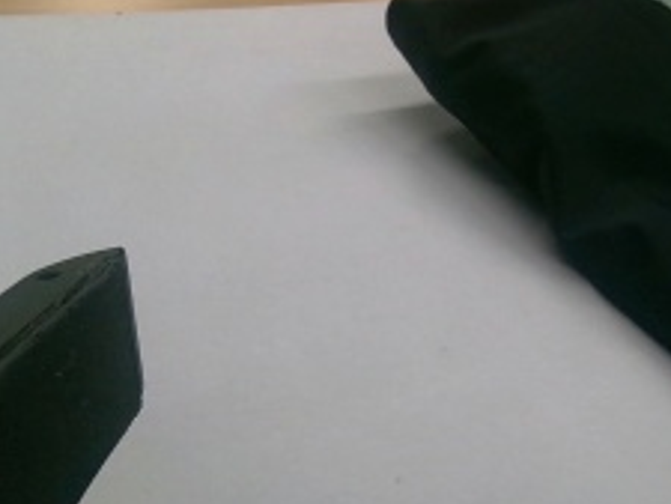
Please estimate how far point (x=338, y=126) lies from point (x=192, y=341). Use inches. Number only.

6.2

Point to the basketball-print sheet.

Not in the image

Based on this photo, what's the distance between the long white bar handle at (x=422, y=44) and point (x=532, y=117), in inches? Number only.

Not in this picture

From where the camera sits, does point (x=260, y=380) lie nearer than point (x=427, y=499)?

Nope

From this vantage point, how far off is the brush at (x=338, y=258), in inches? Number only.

Can't see any brush

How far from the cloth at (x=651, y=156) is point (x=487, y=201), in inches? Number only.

2.7

